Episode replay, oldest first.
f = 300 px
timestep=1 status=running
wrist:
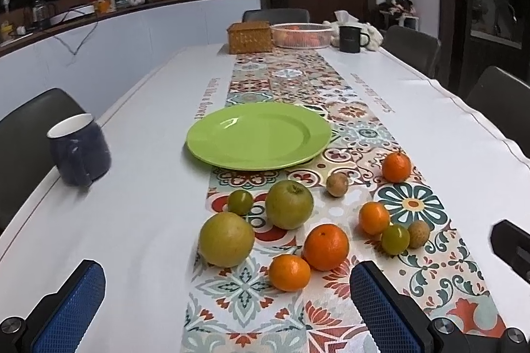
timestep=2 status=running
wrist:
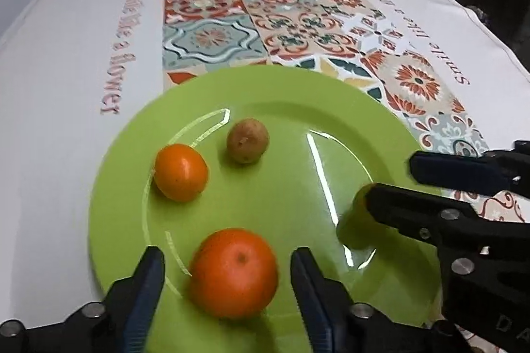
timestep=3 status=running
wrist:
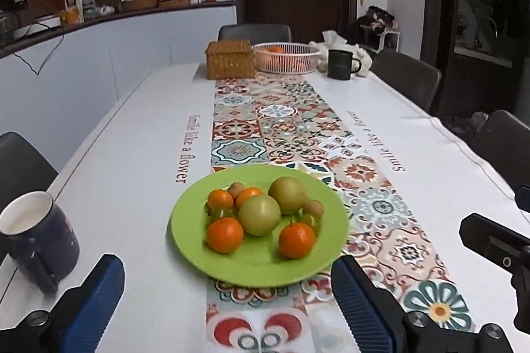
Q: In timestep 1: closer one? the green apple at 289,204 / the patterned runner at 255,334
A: The patterned runner sits closer.
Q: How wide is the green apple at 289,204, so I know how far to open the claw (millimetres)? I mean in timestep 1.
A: 48mm
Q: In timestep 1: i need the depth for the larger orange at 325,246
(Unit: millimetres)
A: That's 239mm.
